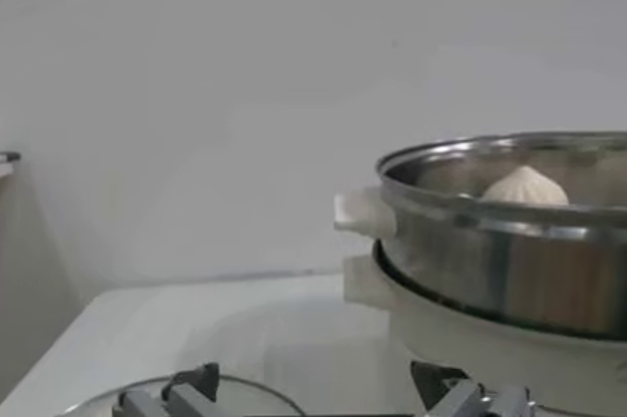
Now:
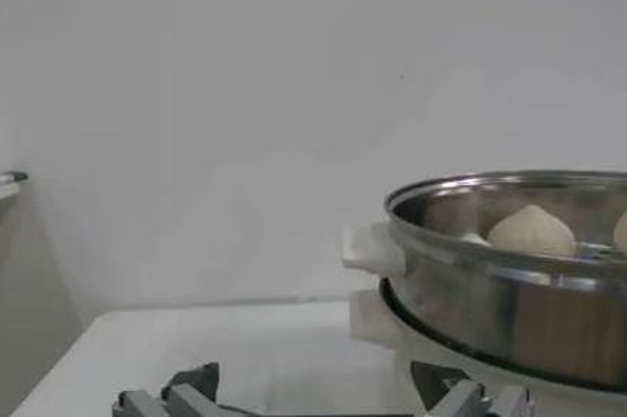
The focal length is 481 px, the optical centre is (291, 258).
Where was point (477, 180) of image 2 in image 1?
[469, 144]
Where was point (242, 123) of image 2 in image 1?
[233, 95]
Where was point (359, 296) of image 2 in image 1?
[353, 262]
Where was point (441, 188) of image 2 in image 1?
[433, 153]
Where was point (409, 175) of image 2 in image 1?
[398, 141]
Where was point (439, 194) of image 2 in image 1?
[431, 159]
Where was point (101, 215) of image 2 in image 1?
[94, 193]
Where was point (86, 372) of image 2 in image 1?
[85, 348]
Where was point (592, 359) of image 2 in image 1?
[583, 308]
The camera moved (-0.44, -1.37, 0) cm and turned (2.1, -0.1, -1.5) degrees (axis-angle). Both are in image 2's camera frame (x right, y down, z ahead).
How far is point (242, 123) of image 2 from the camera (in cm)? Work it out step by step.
Match in image 1: (233, 95)
Lens distortion: small
Without the rotation = (233, 95) rotated by (-2.1, 0.1, 1.5) degrees = (239, 113)
Parallax in y = 113 - 123 = -10 px
Pixels from centre = 113 - 258 = -145 px
Depth = (focal length * move down - pixels from centre * move ahead) / parallax = (481 * (-1.37) - (-145) * 0) / (-10) = (-658.97 - 0) / (-10) = -658.97 / (-10) = 65.9 cm
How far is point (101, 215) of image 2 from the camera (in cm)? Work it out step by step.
Match in image 1: (94, 193)
Lens distortion: small
Without the rotation = (94, 193) rotated by (-2.1, 0.1, 1.5) degrees = (97, 206)
Parallax in y = 206 - 215 = -9 px, too small to triangulate
Estimated depth: about 70.9 cm
